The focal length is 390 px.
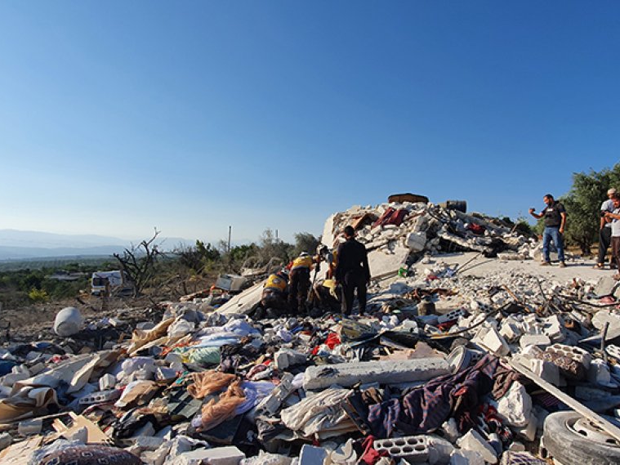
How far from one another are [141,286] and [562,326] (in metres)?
13.4

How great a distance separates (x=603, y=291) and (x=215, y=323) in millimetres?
6473

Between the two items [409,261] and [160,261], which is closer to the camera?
[409,261]

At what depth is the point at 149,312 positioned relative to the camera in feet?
31.0

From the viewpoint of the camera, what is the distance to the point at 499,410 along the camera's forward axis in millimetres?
3015

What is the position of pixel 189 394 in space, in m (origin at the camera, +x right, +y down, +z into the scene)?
(-1.20, 1.63, 4.00)

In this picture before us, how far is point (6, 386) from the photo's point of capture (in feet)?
16.6

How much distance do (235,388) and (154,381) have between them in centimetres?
131

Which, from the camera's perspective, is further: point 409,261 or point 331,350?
point 409,261

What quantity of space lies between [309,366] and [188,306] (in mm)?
5713

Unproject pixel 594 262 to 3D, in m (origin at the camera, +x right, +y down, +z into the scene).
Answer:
(6.46, 0.69, 8.27)

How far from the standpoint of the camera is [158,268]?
18903 mm

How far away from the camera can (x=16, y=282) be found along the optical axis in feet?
75.9

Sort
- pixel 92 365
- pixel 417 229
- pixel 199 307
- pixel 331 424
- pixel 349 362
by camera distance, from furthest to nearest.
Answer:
pixel 417 229 > pixel 199 307 > pixel 92 365 > pixel 349 362 > pixel 331 424

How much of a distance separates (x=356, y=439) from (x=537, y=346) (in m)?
2.16

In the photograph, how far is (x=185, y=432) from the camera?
11.3 ft

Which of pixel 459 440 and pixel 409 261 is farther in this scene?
pixel 409 261

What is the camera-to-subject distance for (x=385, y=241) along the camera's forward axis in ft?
39.0

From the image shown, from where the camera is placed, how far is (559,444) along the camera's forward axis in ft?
8.32

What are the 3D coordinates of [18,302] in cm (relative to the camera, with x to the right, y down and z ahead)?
(-1014, 248, 1442)

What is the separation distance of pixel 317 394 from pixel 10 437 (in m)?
2.93

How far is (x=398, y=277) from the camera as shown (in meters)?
9.68

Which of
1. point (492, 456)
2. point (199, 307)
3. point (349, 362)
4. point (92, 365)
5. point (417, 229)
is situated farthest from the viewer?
point (417, 229)
